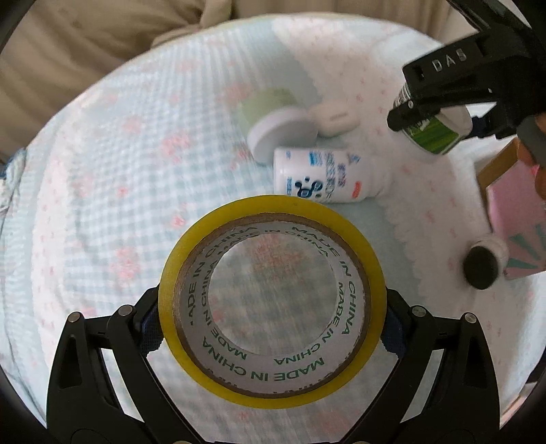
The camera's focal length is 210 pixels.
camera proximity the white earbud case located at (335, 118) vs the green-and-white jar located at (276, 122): green-and-white jar
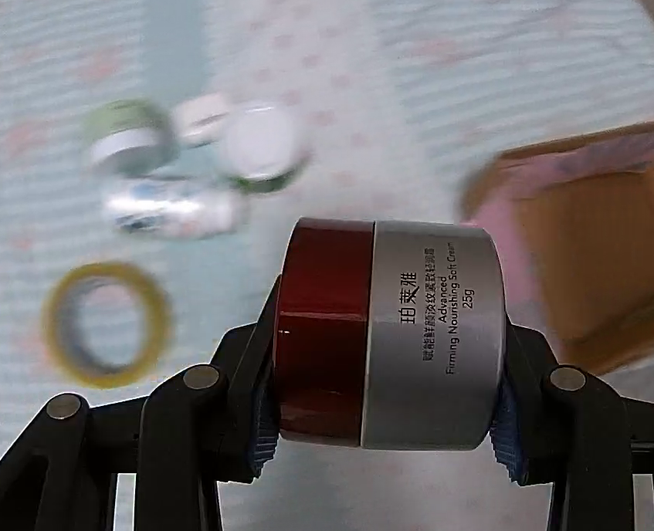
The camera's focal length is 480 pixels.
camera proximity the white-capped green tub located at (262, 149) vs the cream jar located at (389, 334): cream jar
